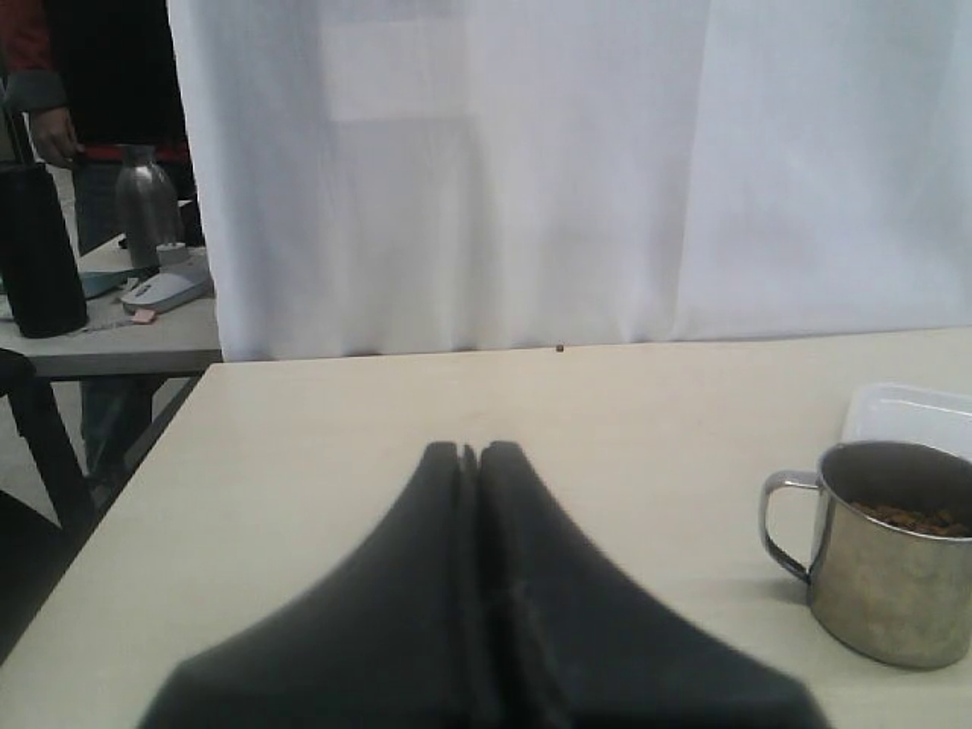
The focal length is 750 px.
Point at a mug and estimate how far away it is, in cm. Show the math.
Location: (889, 588)
Endpoints: (865, 442), (865, 653)
Size in pixels = 653 - 442 = 211 px
True size ≈ 9.8 cm
Depth = focal length × true size / size in pixels = 750 × 9.8 / 211 = 34.8 cm
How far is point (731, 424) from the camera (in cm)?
55.2
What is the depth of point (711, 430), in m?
0.544
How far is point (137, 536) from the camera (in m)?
0.456
